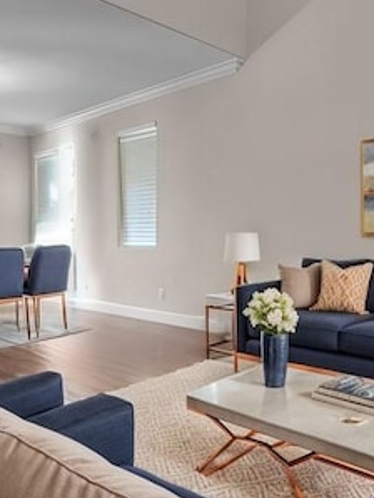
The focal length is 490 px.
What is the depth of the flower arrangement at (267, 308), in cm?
230.1
